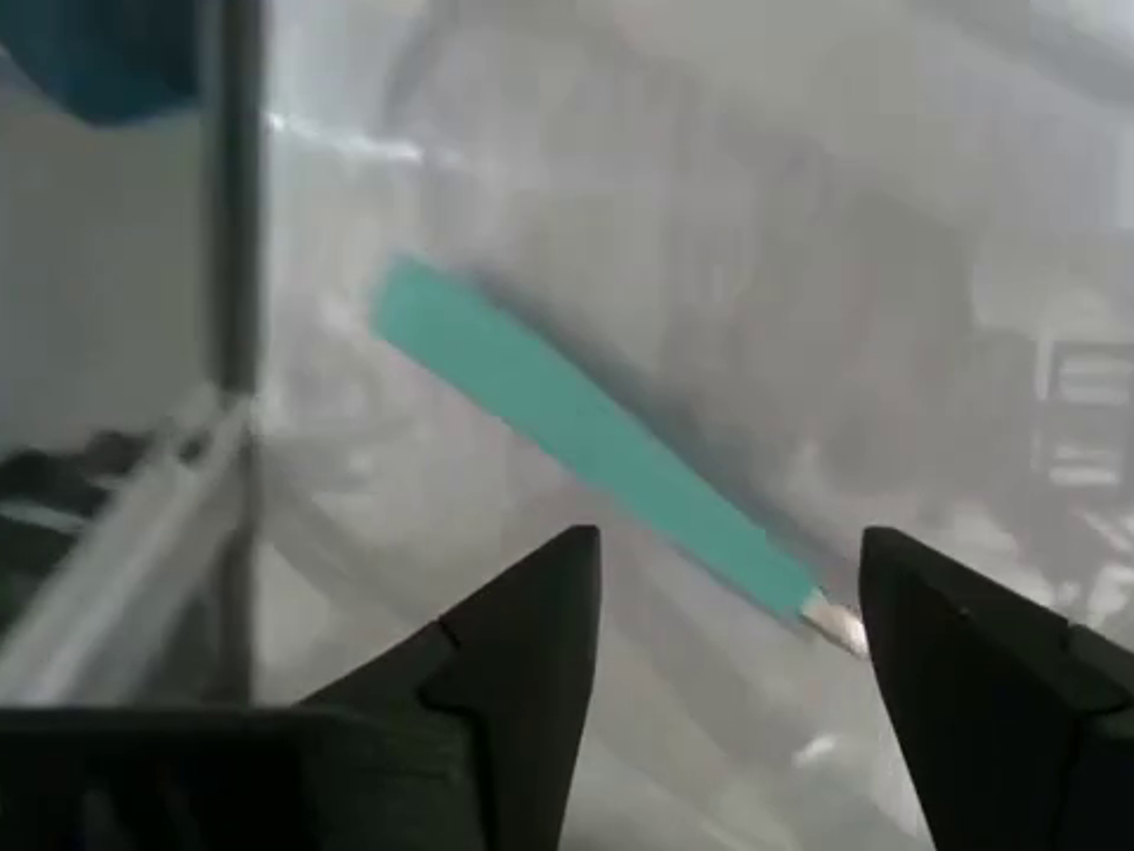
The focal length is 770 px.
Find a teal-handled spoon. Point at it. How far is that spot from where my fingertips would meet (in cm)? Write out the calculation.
Where the fingertips would meet: pixel (732, 562), depth ≈ 10.9 cm
Teal-handled spoon: pixel (582, 450), depth ≈ 16.2 cm
Forward = object depth - fingertip depth = 16.2 - 10.9 = 5.3 cm
Right of the fingertips ≈ -2.7 cm
Down from the fingertips ≈ -1.5 cm
Distance = sqrt(forward^2 + right^2 + down^2) = sqrt(5.3^2 + (-2.7)^2 + (-1.5)^2) = 6.1 cm
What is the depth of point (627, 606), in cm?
18.0
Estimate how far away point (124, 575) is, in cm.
17.5
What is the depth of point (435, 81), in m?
0.17
